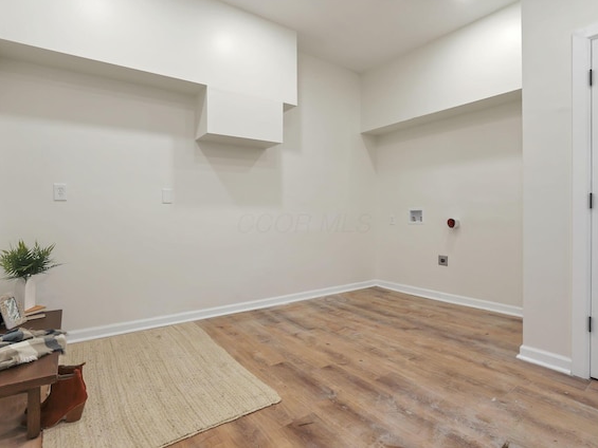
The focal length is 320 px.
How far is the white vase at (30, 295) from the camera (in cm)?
221.7
